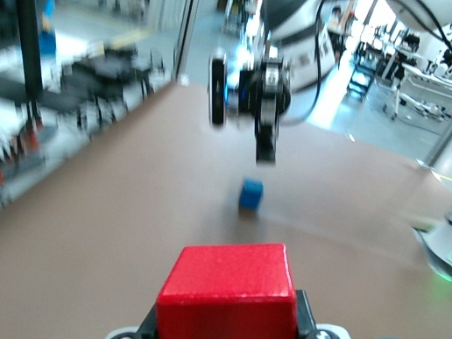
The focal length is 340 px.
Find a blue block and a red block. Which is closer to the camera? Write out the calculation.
Blue block: pixel (253, 188), depth ≈ 78.6 cm
Red block: pixel (228, 300), depth ≈ 11.7 cm
Depths: 11.7 < 78.6
Answer: red block
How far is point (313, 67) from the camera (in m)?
0.58
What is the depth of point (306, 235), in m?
0.81
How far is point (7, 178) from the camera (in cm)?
65.9
